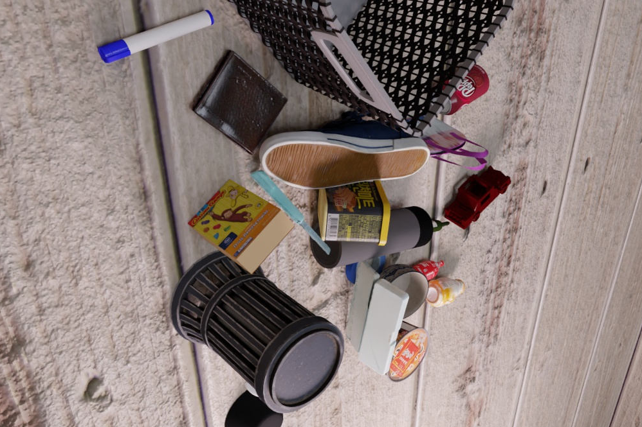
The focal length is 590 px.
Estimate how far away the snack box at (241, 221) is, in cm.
82.7
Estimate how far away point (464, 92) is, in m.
1.081
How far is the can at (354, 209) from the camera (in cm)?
95.6
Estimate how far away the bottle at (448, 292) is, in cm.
136.6
